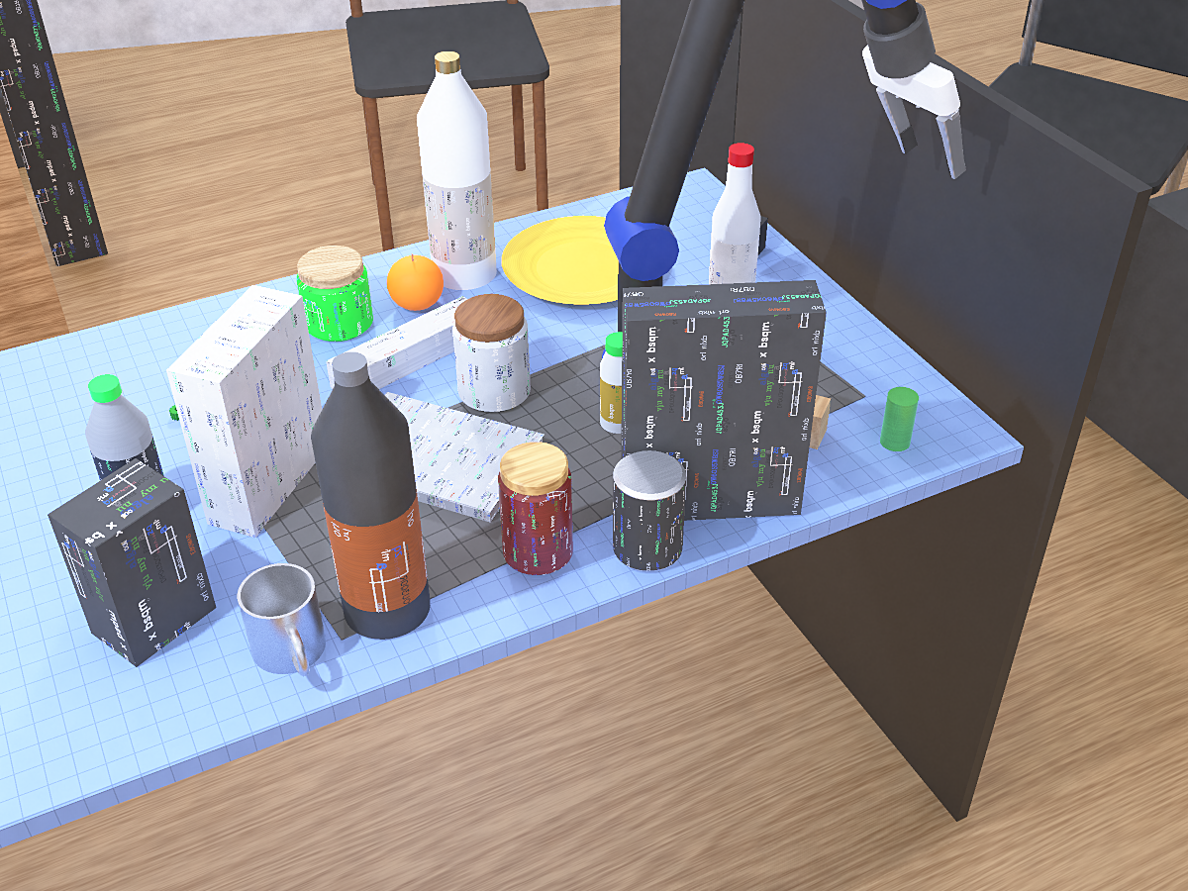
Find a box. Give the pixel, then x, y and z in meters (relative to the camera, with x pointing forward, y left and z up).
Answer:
(725, 389), at (1.357, -0.131, 0.056)

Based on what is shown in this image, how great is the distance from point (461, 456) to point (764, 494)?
1.128 ft

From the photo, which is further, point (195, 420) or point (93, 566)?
point (195, 420)

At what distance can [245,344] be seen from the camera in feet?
4.492

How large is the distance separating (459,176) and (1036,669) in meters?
1.316

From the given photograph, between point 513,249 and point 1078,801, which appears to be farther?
point 1078,801

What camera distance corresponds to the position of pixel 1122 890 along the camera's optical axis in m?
1.991

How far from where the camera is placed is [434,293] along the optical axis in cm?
175.2

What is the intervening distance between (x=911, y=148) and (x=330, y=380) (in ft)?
2.449

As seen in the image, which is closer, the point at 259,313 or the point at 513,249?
the point at 259,313

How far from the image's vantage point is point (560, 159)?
12.044ft

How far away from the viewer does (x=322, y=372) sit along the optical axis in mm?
1681

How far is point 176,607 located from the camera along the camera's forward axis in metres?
1.333

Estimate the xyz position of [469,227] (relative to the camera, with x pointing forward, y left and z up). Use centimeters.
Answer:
(175.8, 16.1, 28.3)

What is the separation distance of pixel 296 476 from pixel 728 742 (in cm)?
98.5

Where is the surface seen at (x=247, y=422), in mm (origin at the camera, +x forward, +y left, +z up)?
(1387, 355, 24)

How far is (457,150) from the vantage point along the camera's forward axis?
1684 millimetres

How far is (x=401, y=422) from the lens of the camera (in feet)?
4.009

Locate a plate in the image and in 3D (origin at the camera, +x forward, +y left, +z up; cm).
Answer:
(563,260), at (186.4, 4.2, 25.4)
